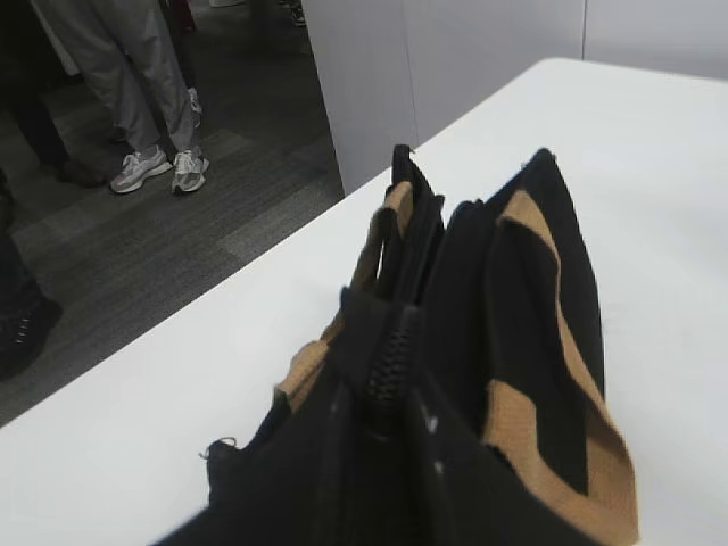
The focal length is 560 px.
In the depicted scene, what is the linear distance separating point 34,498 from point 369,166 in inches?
45.24

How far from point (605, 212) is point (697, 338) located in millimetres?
129

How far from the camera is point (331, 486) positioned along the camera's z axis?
0.07m

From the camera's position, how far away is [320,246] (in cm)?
49.8

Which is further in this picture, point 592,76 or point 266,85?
point 266,85

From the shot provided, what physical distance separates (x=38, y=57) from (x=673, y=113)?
2.94 metres

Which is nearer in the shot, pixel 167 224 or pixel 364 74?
pixel 364 74

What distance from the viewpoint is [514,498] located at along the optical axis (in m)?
0.07

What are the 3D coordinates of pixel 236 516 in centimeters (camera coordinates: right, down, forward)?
(-1.6, 3.1, 6.7)

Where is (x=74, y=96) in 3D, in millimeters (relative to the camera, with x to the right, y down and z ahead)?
(-1636, -902, 3148)

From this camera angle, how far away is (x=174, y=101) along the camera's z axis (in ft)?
6.83

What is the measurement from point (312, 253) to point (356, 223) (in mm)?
50

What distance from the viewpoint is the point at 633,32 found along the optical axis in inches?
25.90

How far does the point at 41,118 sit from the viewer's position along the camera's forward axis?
2.27 meters

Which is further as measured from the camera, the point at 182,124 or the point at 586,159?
the point at 182,124

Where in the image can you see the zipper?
(393,362)

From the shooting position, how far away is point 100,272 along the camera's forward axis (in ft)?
6.08

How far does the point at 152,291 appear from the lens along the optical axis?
5.619 ft
